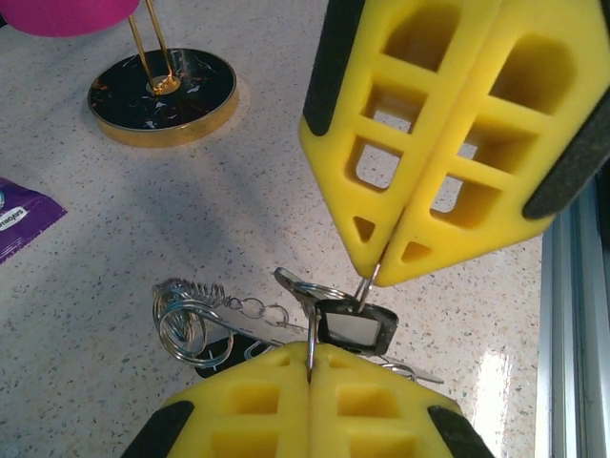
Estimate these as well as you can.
Suppose the image is rotated so its right edge becomes the top edge. Would the purple snack packet seen at 29,212 be below or above the key seen at 367,331? below
To remove the purple snack packet seen at 29,212 from the shot by discarding one half, left or right, which half goes? left
